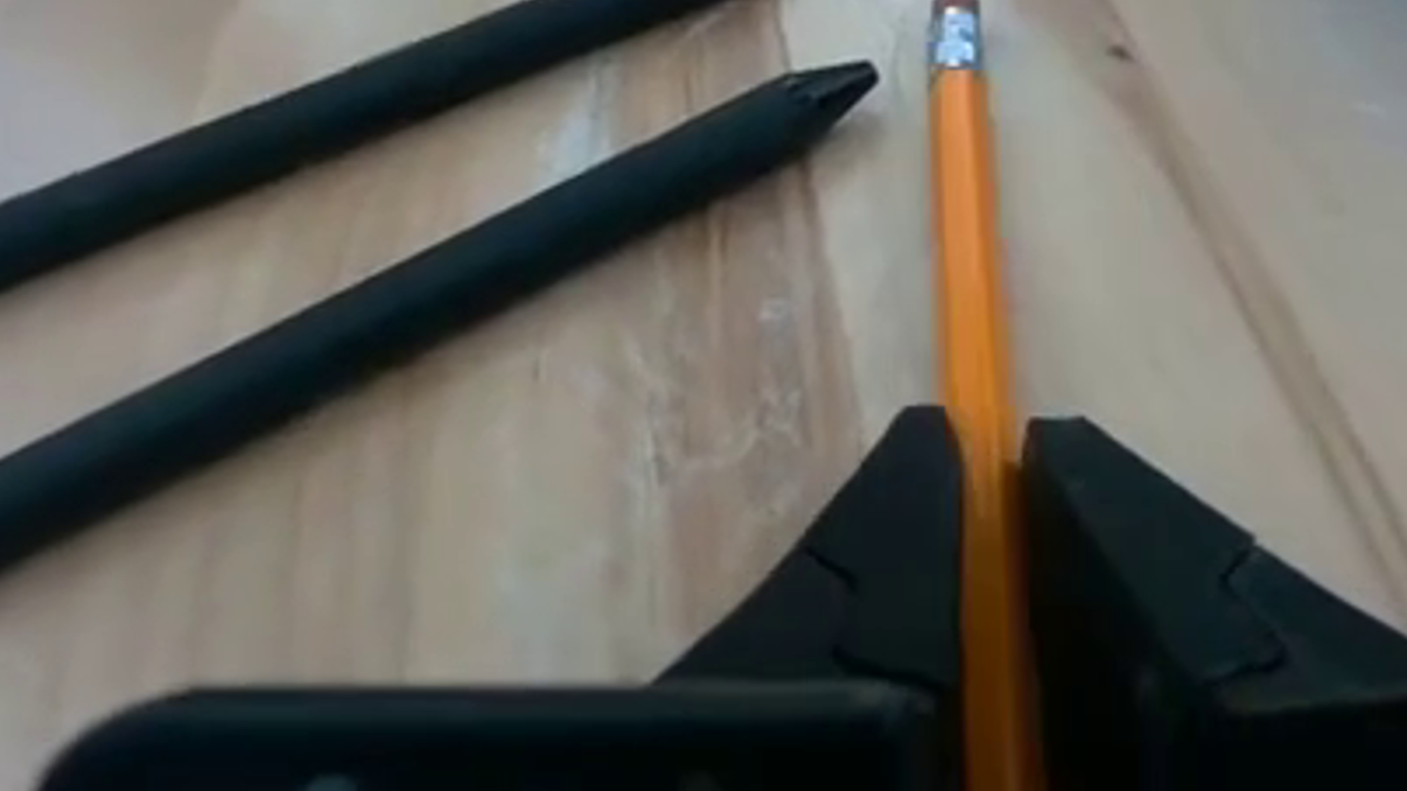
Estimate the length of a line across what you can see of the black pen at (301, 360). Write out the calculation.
True span ≈ 1.0 cm
Edge pixels: (283, 322), (321, 400)
Span in pixels = √((321 − 283)² + (400 − 322)²) = 87 px
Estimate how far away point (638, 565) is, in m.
0.12
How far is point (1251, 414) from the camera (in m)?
0.12
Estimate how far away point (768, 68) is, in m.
0.17
